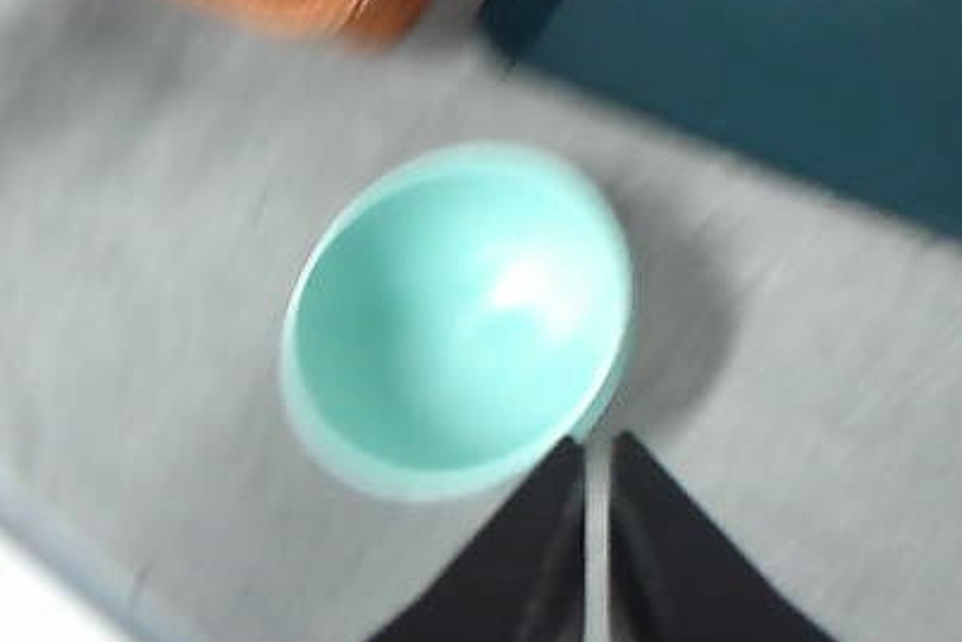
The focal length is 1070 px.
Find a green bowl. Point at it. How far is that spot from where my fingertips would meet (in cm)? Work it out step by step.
Where the fingertips would meet: pixel (600, 470), depth ≈ 12.3 cm
Green bowl: pixel (459, 316), depth ≈ 40.7 cm
Forward = object depth − fingertip depth = 40.7 − 12.3 = 28.4 cm
Right of the fingertips ≈ -5.1 cm
Down from the fingertips ≈ 1.0 cm
Distance = √(forward² + right² + down²) = √(28.4² + (-5.1)² + 1.0²) = 28.9 cm
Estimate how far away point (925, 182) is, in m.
0.383
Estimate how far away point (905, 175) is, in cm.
38.6
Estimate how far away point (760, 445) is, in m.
0.361
